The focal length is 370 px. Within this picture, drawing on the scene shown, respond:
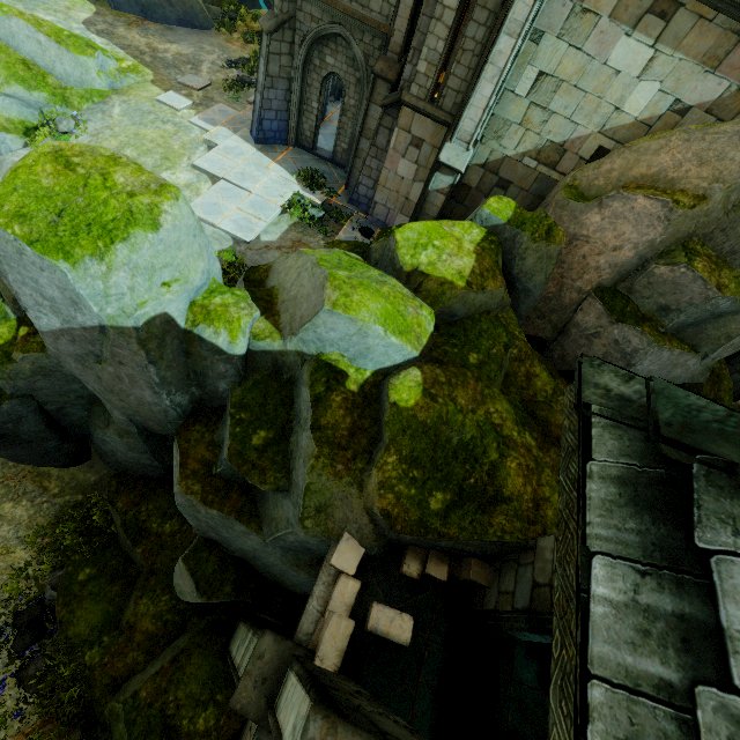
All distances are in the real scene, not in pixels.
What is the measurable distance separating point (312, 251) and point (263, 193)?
7.11 meters

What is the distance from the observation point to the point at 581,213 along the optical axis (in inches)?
344

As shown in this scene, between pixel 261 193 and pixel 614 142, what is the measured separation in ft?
35.5

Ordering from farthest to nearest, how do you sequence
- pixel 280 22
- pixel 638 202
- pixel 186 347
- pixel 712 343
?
pixel 280 22 → pixel 712 343 → pixel 638 202 → pixel 186 347

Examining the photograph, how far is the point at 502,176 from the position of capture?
11242mm

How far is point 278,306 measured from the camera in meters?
6.93

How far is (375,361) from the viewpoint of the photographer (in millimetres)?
6262

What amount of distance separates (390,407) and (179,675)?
24.7 feet

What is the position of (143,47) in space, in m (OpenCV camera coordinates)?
(-10.38, -14.78, 16.98)

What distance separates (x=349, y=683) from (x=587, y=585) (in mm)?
3591

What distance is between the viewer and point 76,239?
4473 mm

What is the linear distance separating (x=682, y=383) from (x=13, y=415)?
592 inches

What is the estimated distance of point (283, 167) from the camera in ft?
47.0

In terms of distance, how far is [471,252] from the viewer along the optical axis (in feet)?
26.1

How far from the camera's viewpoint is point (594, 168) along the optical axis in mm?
8820

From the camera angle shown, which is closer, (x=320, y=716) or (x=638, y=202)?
(x=320, y=716)

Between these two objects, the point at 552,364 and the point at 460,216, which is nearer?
the point at 552,364

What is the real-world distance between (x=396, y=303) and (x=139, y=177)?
411cm

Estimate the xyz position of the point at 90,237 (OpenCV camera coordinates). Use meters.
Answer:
(-3.43, -1.63, 4.55)

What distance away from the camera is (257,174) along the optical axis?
13656 mm

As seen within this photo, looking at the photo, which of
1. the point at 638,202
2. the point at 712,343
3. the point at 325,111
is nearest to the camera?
the point at 638,202

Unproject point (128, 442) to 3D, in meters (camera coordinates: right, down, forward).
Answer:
(-4.92, 1.48, 7.55)

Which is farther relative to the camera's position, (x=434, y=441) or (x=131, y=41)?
(x=131, y=41)
